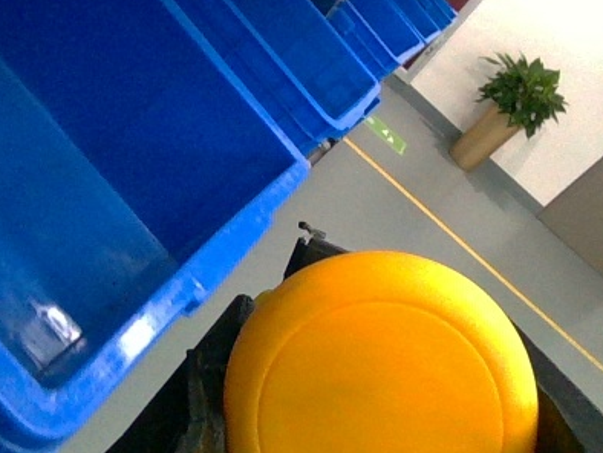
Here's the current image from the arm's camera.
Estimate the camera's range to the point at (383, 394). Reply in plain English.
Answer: Depth: 72 millimeters.
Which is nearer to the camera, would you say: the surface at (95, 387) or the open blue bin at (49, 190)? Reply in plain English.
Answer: The surface at (95, 387) is closer.
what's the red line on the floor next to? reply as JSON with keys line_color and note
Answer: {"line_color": "yellow", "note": "The line on the floor is yellow, not red; it runs along the grey floor from near a green marking."}
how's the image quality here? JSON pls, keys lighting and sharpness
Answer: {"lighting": "bright enough to see the scene, with some glare on the blue plastic", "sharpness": "a bit soft and grainy, but the main things are recognisable"}
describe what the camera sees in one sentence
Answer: A rounded orange-yellow object sits in the foreground at the bottom, with a row of open blue bins on the left and a grey floor with a yellow line leading to a potted plant by a white wall.
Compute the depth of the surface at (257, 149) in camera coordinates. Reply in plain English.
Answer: It's roughly 515 millimeters from the lens.
